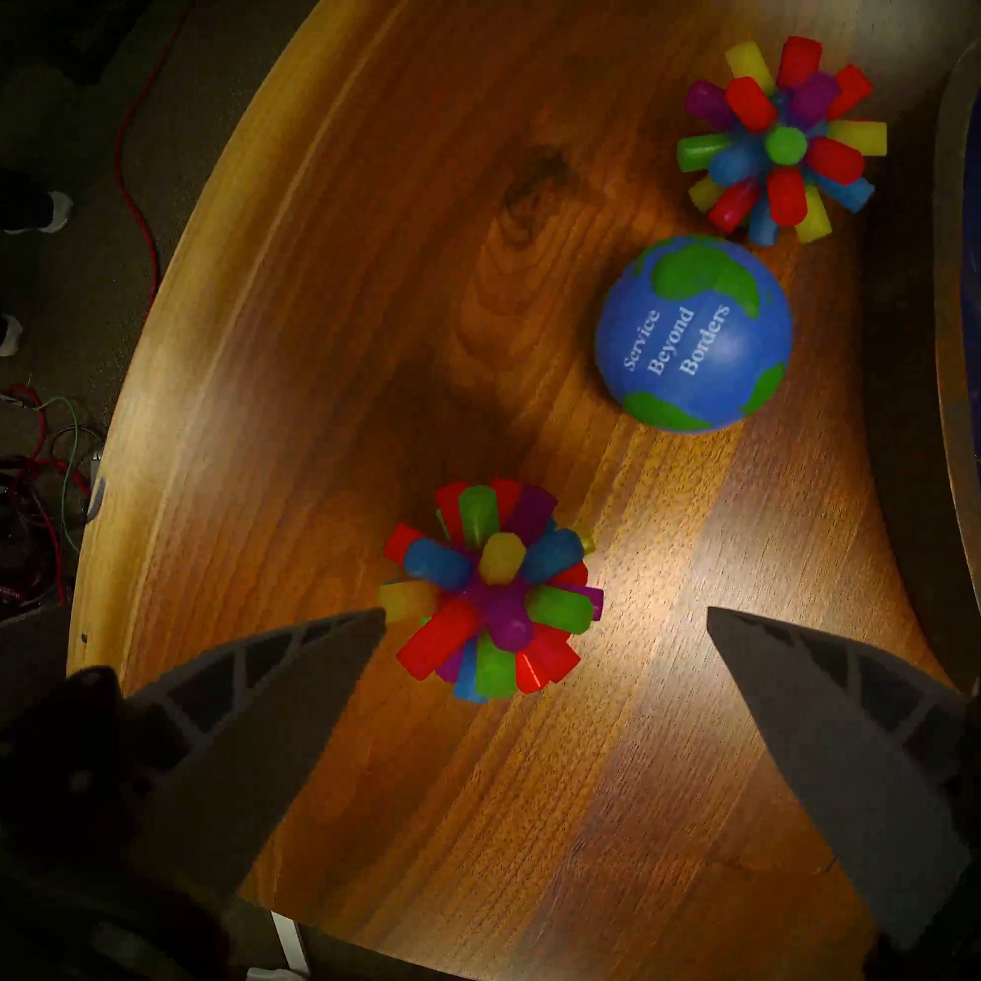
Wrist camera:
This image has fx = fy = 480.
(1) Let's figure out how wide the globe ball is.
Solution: Probably around 6.0 cm.
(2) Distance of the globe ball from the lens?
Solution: Close to 13.2 cm.
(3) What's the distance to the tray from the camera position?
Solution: That's 15.2 cm.
